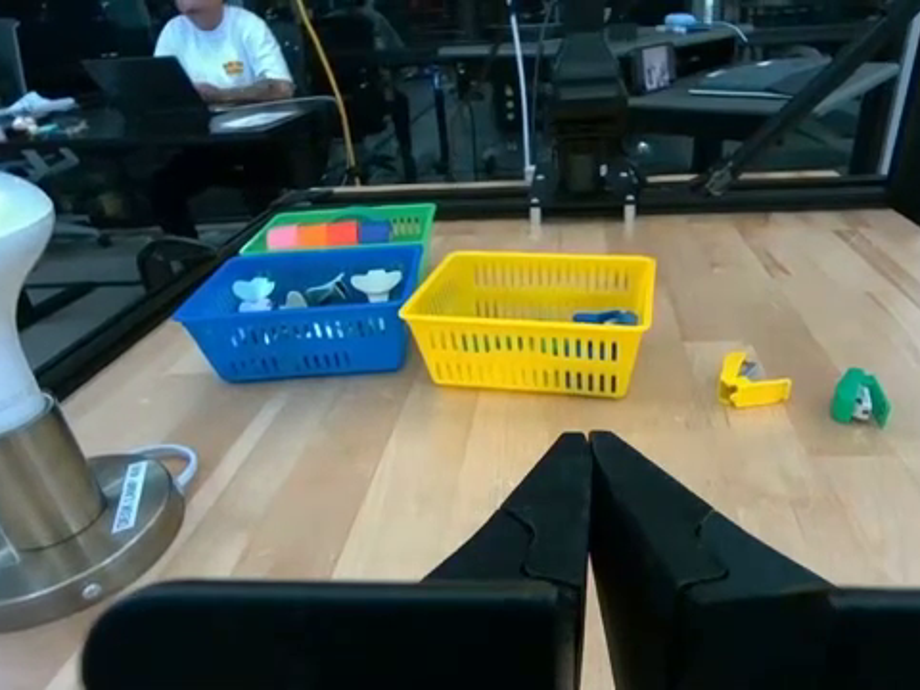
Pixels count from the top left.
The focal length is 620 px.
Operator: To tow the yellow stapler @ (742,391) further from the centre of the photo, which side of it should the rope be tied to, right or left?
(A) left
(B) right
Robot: B
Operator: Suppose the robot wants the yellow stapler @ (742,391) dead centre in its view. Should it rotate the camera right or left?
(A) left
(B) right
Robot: B
